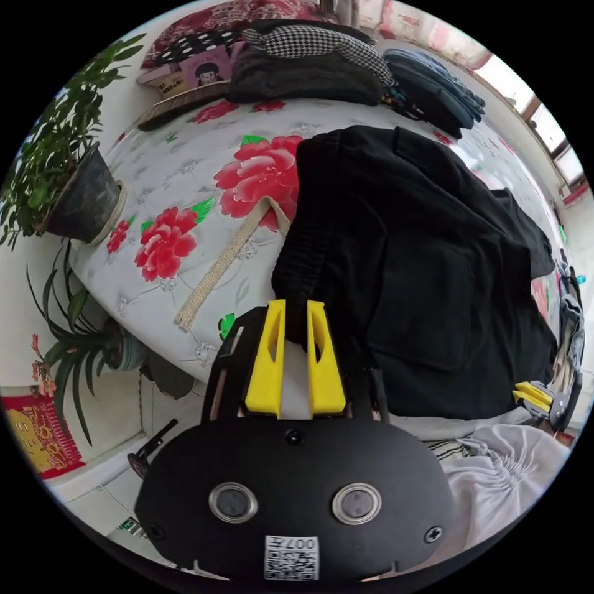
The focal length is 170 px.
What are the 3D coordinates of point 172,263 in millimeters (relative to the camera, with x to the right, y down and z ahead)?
(-180, -49, 214)

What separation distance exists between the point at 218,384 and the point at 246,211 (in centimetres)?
22.3

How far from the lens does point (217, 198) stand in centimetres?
22.8

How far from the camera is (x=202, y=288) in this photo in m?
0.204

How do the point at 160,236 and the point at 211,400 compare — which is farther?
the point at 160,236

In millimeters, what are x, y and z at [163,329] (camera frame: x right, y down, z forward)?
(-185, 44, 199)

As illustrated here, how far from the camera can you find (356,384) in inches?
2.62

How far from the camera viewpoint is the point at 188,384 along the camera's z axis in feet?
2.012

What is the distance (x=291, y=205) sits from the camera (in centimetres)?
21.9

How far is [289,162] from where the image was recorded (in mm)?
230

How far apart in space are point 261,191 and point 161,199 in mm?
204

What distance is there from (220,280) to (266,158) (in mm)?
213

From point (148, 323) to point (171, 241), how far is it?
0.127 meters

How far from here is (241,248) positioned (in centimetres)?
21.3

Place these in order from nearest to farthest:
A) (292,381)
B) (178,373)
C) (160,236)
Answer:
(292,381) < (160,236) < (178,373)

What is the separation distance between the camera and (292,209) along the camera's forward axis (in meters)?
0.218

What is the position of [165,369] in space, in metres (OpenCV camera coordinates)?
(-0.599, 0.323, 0.622)

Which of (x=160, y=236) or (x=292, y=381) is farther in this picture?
(x=160, y=236)

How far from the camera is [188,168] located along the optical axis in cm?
24.4

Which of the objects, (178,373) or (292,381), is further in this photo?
(178,373)

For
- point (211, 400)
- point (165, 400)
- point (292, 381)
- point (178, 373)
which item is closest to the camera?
point (211, 400)

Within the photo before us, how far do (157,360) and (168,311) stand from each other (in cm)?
69.4

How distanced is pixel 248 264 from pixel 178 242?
12.4 centimetres
